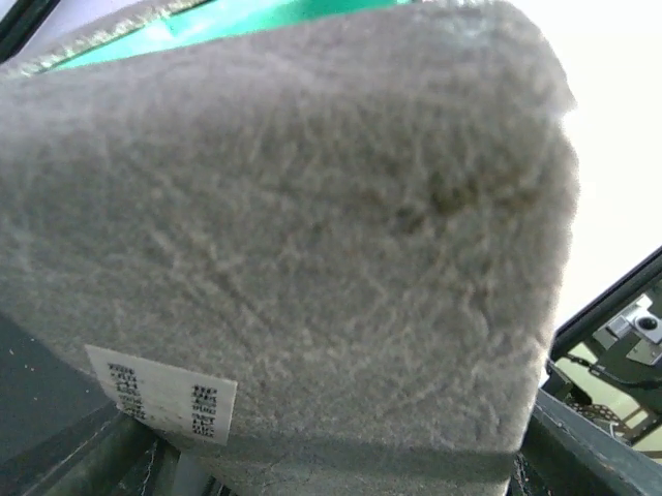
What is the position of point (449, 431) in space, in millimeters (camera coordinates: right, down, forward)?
(19, 29, 66)

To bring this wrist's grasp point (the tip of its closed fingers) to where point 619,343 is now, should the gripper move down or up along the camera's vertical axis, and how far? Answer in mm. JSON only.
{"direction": "down", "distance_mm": 79}

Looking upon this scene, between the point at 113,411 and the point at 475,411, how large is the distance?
6.0 cm

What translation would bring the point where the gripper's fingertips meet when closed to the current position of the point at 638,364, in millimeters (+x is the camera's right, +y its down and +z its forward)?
(366, 103, 384)

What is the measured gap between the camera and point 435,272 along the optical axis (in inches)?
1.94

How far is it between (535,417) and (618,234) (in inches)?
20.32

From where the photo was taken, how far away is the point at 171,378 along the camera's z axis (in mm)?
62

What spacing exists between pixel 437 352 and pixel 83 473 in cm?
5.2

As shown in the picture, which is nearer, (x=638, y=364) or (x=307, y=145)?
(x=307, y=145)

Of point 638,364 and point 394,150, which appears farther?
point 638,364

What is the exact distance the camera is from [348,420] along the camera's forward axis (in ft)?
0.222

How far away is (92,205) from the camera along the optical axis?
0.047 metres

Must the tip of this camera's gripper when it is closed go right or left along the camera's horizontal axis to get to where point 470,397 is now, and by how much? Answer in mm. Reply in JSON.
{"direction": "right", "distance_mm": 20}

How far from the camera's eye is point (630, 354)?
481 millimetres

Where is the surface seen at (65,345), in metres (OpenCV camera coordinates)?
(-0.041, 0.014, 0.061)

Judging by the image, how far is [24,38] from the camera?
659mm

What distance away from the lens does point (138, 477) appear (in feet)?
0.246

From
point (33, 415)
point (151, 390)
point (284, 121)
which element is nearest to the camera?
point (284, 121)

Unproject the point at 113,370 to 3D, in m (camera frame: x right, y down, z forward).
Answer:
(-0.034, 0.019, 0.063)

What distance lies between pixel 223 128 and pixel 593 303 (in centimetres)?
56.3

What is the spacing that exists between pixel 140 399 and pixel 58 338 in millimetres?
17

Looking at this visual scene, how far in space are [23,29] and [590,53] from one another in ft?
2.683

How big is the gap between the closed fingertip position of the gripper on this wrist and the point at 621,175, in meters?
0.510

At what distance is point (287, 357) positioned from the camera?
59 mm

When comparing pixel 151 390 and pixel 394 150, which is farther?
pixel 151 390

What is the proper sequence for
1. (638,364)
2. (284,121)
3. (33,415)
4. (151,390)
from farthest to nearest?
(638,364) → (33,415) → (151,390) → (284,121)

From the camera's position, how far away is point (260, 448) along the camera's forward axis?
0.077 metres
